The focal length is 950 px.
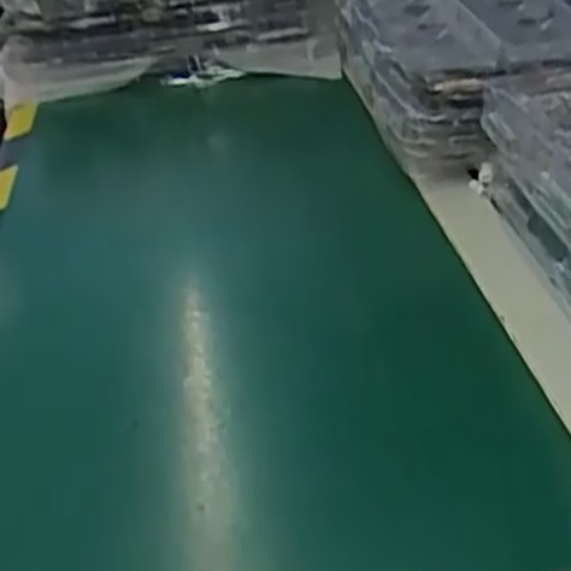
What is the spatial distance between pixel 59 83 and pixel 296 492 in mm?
561

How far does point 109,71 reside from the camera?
0.834 m

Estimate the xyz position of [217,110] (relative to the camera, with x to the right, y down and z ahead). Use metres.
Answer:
(-0.064, -0.165, 0.884)

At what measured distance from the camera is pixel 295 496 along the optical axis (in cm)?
112.6

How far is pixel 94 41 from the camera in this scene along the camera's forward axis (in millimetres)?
812

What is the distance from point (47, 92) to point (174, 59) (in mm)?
118

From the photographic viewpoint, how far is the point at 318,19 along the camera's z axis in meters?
0.848

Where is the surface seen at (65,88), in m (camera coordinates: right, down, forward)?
(-0.195, -0.175, 0.831)

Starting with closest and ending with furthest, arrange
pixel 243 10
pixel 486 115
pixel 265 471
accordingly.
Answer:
pixel 486 115, pixel 243 10, pixel 265 471

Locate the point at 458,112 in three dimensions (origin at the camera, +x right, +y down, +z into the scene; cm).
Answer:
(11.1, -11.1, 60.5)

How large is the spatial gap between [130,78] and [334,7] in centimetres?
19.6

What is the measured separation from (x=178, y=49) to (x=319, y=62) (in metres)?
0.128

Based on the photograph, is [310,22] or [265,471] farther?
[265,471]

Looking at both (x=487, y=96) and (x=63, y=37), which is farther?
(x=63, y=37)

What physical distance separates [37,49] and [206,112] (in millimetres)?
163

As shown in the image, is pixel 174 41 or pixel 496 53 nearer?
pixel 496 53

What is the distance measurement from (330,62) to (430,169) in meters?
0.268

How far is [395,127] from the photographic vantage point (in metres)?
0.629

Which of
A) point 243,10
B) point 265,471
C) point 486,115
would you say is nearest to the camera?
point 486,115

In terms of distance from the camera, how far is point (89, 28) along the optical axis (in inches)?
32.27

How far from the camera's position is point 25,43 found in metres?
0.817

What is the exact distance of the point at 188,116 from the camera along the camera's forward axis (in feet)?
2.915

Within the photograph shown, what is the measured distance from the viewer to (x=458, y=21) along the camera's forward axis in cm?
69.8
